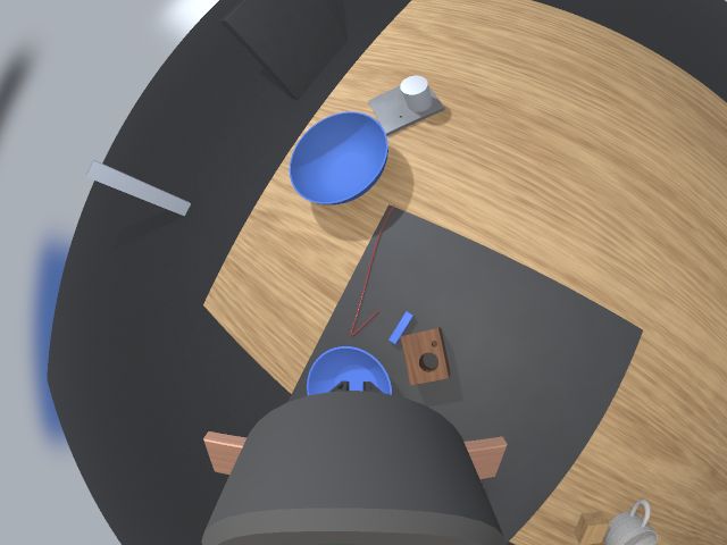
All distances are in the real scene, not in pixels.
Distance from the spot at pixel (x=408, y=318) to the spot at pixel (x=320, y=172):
0.309 metres
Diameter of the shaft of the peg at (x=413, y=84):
0.049 metres
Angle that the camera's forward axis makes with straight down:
22 degrees
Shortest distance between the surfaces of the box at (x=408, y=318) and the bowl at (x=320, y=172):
0.188 metres
